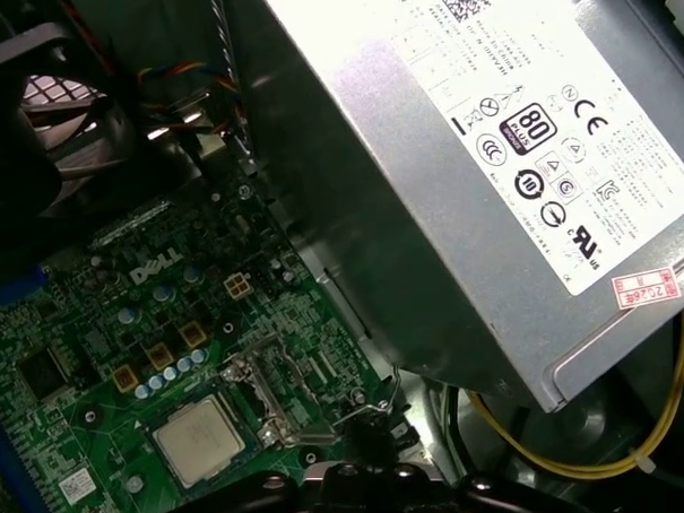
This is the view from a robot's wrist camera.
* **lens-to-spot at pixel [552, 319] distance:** 9.3 centimetres
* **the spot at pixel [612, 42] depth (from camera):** 10.7 centimetres
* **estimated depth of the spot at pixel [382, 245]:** 12.7 centimetres
